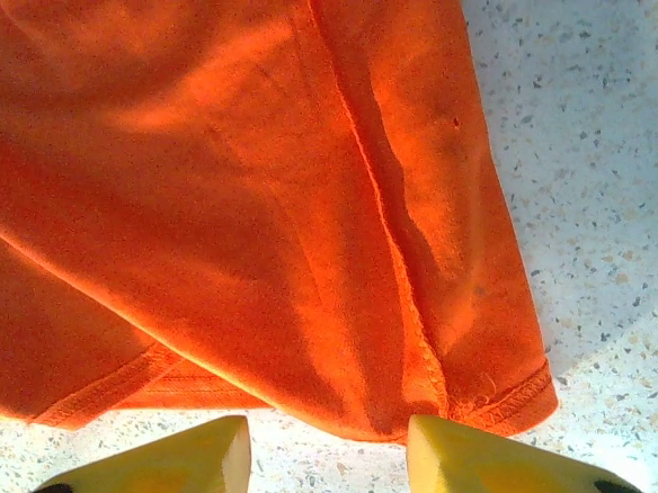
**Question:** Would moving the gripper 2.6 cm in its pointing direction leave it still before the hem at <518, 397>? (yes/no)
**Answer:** yes

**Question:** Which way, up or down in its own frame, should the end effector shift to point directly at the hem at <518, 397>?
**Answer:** down

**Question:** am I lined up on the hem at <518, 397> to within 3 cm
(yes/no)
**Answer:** no

